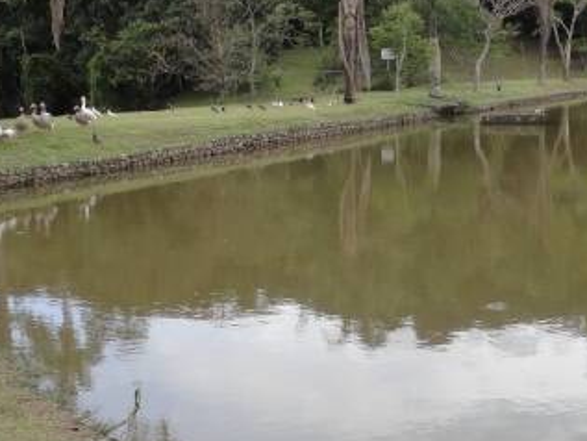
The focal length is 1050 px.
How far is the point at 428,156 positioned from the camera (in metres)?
26.5

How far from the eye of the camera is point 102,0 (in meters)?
44.5

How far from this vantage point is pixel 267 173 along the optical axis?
76.3ft

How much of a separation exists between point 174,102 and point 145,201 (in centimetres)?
2341

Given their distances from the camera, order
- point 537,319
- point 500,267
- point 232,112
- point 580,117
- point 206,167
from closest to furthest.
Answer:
point 537,319
point 500,267
point 206,167
point 232,112
point 580,117

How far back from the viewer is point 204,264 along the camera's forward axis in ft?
46.7

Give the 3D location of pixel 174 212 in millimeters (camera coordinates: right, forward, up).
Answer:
(-2043, 18121, 147)

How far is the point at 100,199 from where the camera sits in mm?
19347

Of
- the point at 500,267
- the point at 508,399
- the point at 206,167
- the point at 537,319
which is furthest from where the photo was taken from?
the point at 206,167

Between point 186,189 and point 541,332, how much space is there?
1100cm

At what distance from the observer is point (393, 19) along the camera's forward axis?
3926 cm

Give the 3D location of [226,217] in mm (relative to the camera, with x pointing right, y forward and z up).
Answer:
(-1122, 17684, 50)

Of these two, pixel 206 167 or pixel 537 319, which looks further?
pixel 206 167

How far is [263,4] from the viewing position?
39.8m

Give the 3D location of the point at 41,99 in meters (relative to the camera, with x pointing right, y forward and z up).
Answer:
(-10.54, 43.97, 5.09)

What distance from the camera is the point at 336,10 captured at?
145 ft

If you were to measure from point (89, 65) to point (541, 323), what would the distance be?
3370 centimetres

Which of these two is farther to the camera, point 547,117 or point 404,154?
point 547,117

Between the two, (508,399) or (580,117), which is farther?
(580,117)

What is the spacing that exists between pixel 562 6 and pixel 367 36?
80.4 feet

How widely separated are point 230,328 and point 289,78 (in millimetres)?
34453

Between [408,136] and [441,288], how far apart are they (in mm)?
19087

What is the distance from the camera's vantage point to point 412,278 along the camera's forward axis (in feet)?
43.7
